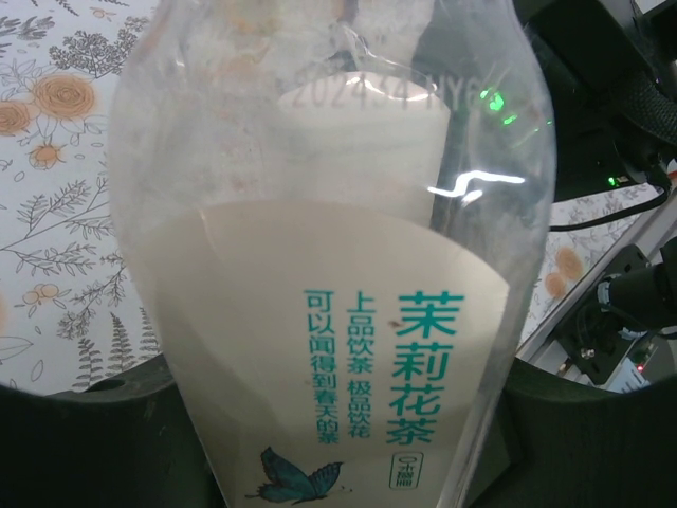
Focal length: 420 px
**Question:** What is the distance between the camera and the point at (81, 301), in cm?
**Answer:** 26.9 cm.

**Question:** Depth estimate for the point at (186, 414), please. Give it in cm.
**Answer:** The depth is 7.7 cm.

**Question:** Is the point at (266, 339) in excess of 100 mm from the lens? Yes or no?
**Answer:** No.

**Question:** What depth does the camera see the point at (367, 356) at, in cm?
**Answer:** Approximately 6.6 cm.

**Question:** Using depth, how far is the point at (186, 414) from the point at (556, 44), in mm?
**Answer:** Roughly 167 mm.

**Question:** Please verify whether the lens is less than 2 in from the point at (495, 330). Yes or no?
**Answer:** No.

